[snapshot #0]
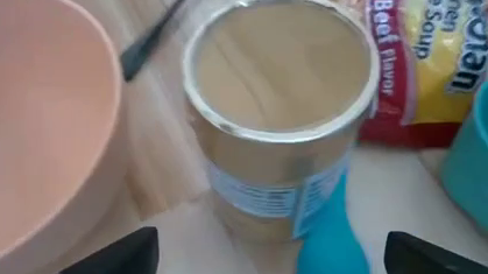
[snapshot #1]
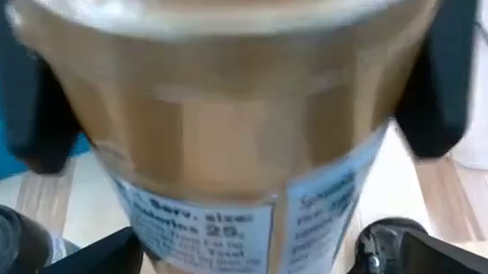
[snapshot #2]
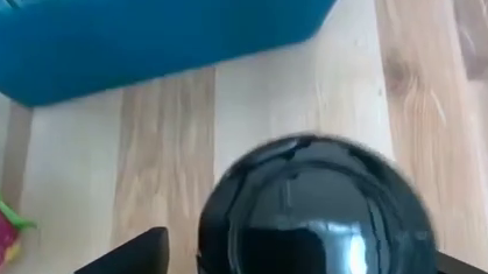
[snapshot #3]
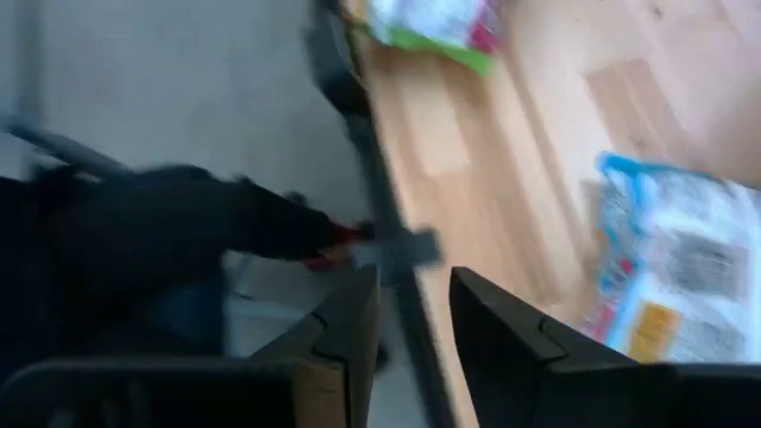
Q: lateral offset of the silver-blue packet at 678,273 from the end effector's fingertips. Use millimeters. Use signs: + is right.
126
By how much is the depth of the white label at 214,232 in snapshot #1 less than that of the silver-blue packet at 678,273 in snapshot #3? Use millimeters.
115
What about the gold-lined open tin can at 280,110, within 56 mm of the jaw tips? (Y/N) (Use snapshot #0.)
Y
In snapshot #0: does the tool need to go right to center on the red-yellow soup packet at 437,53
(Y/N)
Y
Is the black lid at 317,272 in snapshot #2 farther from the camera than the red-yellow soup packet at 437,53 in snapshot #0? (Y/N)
N
